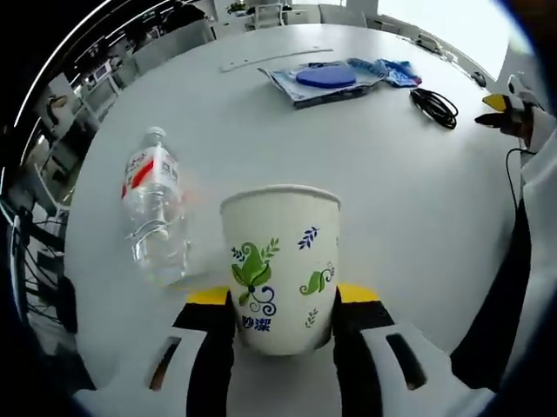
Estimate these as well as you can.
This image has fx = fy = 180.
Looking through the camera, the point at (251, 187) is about 16.4 cm away.
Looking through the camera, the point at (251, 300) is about 7.6 cm away.
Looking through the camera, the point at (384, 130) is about 18.9 cm away.
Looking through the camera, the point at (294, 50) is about 33.6 cm away.
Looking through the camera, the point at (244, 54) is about 35.2 cm away.
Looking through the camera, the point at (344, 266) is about 12.9 cm away.
